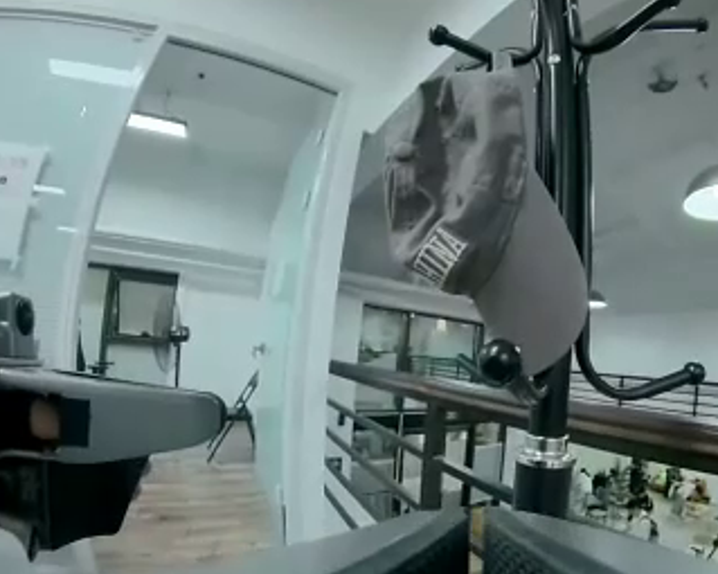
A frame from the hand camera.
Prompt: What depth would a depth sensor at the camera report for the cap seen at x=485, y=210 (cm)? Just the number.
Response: 21.6

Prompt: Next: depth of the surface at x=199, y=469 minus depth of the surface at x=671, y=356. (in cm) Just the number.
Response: -141.9

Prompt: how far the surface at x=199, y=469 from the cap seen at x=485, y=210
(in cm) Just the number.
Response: 312.9

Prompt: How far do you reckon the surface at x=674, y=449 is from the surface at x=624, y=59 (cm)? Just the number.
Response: 263.4

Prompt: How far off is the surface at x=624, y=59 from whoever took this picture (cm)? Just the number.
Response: 168.5

